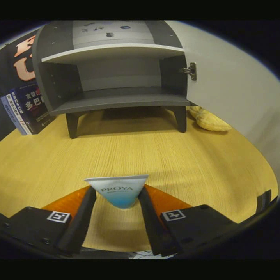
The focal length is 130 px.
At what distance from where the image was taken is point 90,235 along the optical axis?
0.355 feet

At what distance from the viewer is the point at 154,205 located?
95mm

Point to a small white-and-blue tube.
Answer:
[118, 191]

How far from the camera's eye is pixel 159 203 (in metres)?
0.098

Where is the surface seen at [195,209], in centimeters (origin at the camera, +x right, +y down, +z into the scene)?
(4.5, 5.8, 7.6)

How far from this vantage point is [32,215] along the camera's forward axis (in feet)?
0.156

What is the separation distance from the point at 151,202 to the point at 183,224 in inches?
1.73

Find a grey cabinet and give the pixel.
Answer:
(113, 73)

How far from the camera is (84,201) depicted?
94 mm

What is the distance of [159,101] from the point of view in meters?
0.243

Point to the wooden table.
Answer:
[113,156]

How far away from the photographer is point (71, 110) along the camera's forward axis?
228 millimetres

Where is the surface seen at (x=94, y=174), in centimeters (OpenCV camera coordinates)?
(-7.7, 6.8, 20.1)

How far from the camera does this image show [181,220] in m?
0.064
